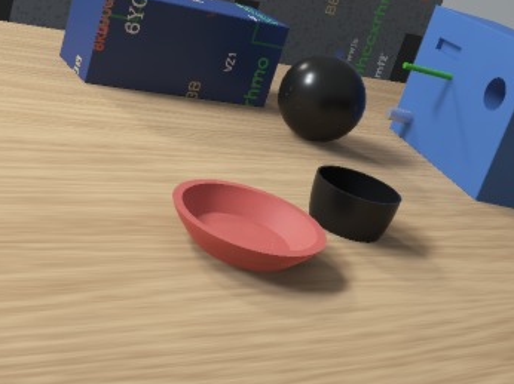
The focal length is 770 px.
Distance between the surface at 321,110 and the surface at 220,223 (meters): 0.167
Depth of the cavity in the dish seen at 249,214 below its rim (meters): 0.010
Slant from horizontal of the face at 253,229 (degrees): 1
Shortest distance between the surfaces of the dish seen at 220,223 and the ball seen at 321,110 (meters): 0.136
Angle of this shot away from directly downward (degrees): 70
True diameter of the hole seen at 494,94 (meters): 0.022
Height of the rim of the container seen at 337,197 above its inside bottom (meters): 0.019
